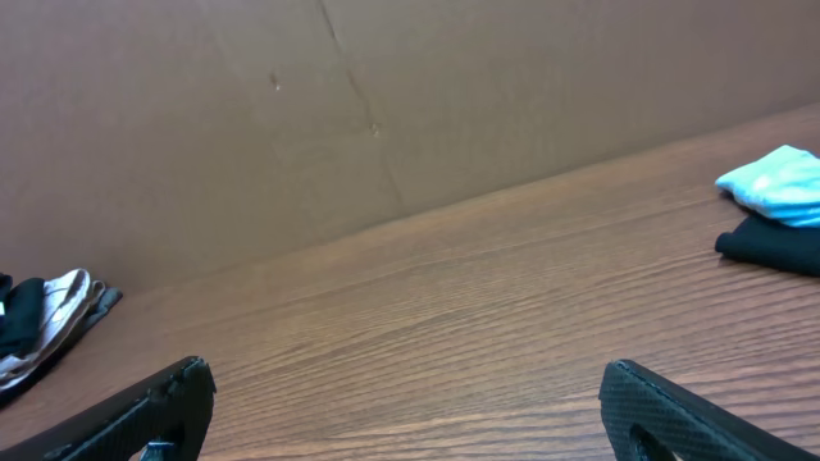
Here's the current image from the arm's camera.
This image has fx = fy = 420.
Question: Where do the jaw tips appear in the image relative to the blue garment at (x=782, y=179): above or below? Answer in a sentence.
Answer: In the image, the jaw tips are below the blue garment at (x=782, y=179).

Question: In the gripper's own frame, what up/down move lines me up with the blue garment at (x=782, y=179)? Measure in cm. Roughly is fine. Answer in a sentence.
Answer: The gripper should go 4 centimeters down.

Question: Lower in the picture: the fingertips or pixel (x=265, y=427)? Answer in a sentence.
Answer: In the picture, pixel (x=265, y=427) appears lower than the fingertips.

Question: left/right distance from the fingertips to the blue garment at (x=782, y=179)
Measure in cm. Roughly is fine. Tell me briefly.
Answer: Around 33 centimeters right.

